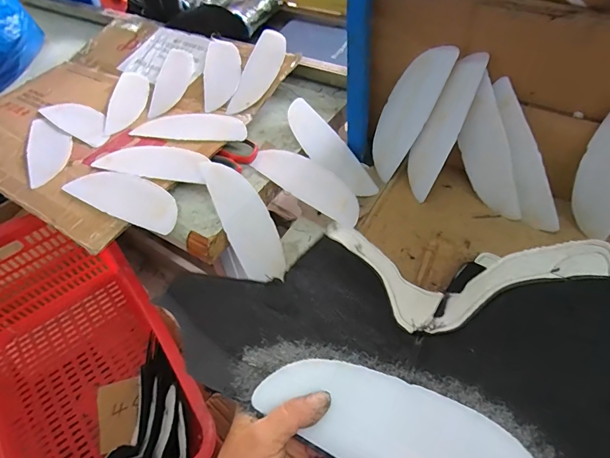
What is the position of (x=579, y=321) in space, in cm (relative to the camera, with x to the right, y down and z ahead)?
(18.9, 6.4, 27.4)

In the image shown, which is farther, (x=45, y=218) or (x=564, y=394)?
(x=45, y=218)

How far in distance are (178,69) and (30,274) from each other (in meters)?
0.53

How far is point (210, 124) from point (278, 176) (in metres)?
0.16

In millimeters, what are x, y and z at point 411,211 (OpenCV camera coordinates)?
(158, -26, 592)

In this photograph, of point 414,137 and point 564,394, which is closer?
point 564,394

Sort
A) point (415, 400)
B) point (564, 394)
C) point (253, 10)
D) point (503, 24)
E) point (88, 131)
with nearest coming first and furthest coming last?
point (564, 394)
point (415, 400)
point (503, 24)
point (88, 131)
point (253, 10)

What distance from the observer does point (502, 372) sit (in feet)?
0.93

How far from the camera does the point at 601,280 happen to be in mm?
284

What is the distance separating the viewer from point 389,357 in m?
0.33

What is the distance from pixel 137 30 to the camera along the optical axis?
36.26 inches

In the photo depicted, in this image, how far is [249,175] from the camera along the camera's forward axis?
606mm

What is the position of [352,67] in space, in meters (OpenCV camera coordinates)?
(0.066, -0.226, 0.556)

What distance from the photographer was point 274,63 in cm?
72.7

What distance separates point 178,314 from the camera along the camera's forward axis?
0.34m

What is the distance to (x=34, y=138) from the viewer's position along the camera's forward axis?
2.279 feet

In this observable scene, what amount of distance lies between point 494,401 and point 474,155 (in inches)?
15.58

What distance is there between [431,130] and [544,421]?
42.2 centimetres

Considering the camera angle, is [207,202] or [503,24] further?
[207,202]

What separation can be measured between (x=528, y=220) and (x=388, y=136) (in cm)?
23.6

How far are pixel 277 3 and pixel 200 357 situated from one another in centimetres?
84.1

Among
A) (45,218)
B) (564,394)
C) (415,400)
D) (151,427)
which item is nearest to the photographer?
(564,394)

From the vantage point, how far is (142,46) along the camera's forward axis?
87.9 cm
